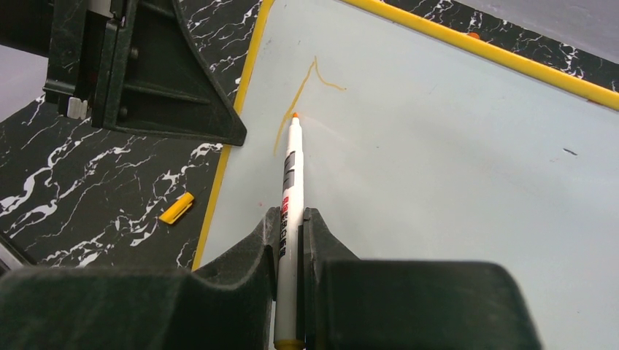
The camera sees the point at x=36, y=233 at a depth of 347 millimetres.
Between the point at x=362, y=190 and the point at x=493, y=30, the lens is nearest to the point at x=362, y=190.
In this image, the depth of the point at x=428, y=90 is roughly 155 millimetres.
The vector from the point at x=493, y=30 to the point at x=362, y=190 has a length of 505 millimetres.
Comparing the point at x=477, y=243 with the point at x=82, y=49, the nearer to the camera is the point at x=82, y=49.
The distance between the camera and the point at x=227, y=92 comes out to 447 millimetres.
